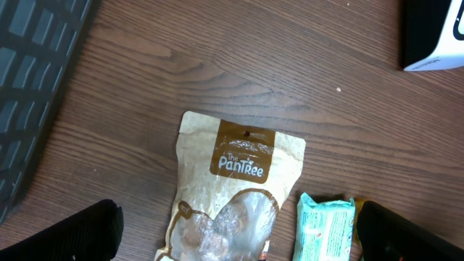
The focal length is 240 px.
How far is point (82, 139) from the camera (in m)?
0.27
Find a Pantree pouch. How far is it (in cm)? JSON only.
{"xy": [241, 160], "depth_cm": 27.0}
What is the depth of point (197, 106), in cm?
28.8
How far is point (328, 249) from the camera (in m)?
0.30
